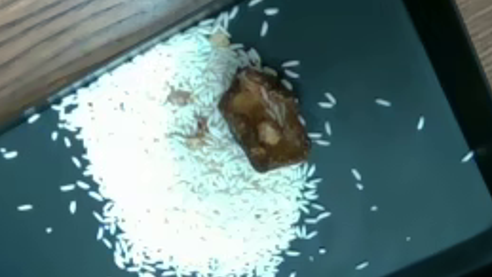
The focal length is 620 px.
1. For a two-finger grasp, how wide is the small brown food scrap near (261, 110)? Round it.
1 inch
